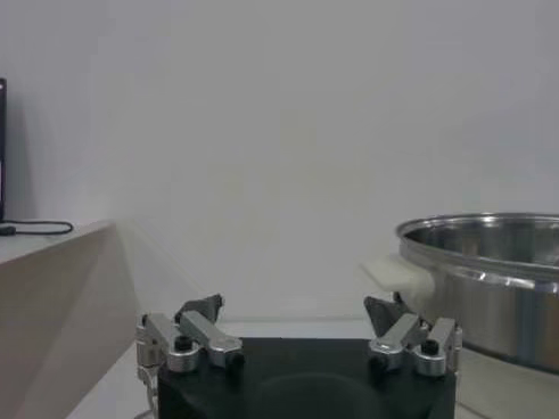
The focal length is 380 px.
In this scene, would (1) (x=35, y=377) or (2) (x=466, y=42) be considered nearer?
(2) (x=466, y=42)

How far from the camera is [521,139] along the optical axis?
2.144ft

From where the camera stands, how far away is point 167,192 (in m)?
0.710

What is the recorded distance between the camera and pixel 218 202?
70.5 centimetres

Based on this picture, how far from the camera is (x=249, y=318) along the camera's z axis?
72.0 centimetres

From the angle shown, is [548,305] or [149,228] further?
[149,228]

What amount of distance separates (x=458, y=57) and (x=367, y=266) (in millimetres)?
482

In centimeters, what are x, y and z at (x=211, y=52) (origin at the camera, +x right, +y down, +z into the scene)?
(-12.4, -28.4, 67.9)

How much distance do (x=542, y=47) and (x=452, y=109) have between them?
0.181m

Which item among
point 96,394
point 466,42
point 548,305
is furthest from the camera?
point 466,42

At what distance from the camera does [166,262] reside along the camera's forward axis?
0.725m

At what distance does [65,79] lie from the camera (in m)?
0.702

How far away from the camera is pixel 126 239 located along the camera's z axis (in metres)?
0.726

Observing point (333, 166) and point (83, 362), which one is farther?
point (83, 362)

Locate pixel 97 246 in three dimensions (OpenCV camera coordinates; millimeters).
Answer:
(-357, 72, 732)

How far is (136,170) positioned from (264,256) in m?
0.293

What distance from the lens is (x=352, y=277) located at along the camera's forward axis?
0.701 m

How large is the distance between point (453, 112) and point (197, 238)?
0.521 meters

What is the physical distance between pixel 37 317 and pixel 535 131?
101.6 cm

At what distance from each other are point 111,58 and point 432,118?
597mm

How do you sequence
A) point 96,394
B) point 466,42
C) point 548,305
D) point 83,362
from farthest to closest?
point 83,362 → point 466,42 → point 96,394 → point 548,305

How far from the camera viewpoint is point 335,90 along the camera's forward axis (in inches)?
26.41

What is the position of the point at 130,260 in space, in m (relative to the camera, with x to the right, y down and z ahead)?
(-0.291, 0.099, 0.730)
